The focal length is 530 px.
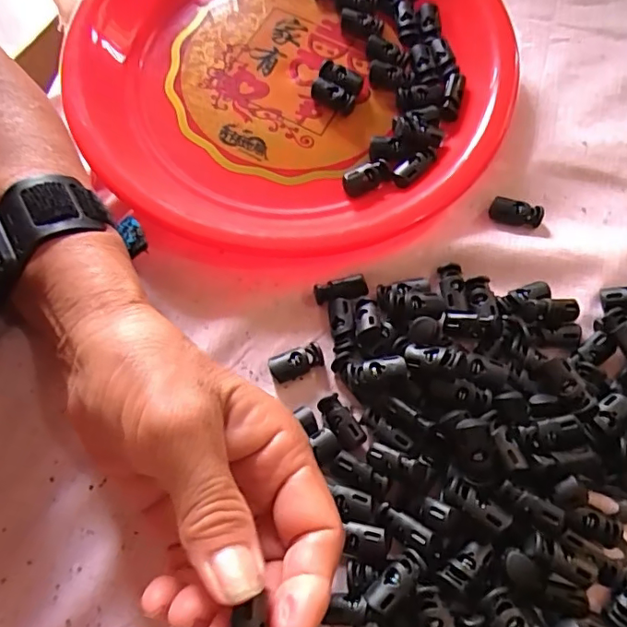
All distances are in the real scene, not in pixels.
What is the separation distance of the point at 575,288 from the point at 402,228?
0.096 meters

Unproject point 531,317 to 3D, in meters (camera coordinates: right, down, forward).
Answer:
(0.109, 0.002, 0.265)

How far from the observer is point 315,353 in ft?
0.875

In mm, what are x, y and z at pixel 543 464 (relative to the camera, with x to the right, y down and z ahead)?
(98, 64, 226)

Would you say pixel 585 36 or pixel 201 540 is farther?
pixel 585 36

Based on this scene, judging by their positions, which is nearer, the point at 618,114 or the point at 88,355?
the point at 88,355

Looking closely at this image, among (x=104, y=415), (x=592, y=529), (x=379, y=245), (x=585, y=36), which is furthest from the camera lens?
(x=585, y=36)

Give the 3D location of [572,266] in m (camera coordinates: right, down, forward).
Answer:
(0.137, -0.025, 0.282)

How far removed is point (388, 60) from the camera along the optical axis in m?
0.324

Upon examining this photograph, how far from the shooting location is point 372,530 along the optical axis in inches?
8.86

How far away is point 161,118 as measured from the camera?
32.1 centimetres

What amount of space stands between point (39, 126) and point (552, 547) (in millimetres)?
309

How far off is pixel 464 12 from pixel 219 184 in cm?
18.9

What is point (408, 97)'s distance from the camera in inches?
12.48

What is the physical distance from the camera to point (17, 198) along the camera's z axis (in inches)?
9.59

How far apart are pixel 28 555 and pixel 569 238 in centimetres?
31.1

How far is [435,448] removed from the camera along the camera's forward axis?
241 millimetres

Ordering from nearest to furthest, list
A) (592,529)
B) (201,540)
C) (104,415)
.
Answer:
(201,540), (104,415), (592,529)

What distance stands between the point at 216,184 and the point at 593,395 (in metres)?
0.225

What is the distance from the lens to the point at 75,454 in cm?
25.6

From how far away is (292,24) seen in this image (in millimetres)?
341

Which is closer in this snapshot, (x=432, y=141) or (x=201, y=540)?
(x=201, y=540)

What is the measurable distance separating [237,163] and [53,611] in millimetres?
243
